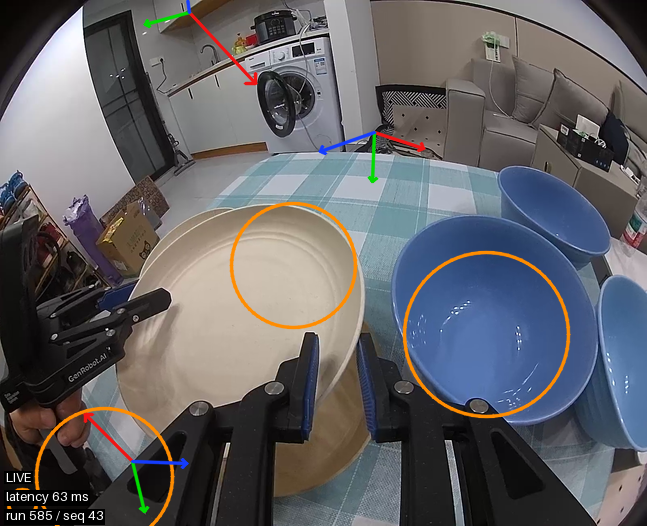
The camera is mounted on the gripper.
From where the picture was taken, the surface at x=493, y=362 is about 0.173m away.
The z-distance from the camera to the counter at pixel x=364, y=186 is 0.388m.
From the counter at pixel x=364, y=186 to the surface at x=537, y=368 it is 0.354m.
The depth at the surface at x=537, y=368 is 0.137m.
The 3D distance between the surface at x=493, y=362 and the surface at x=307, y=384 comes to 0.175m.
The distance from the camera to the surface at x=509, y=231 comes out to 0.174m.
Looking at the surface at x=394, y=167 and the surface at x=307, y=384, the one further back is the surface at x=394, y=167.
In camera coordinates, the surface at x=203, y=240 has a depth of 0.207m.
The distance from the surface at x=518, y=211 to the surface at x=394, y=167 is 0.288m.
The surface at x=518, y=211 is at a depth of 0.185m.
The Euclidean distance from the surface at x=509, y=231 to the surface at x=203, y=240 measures 0.277m.
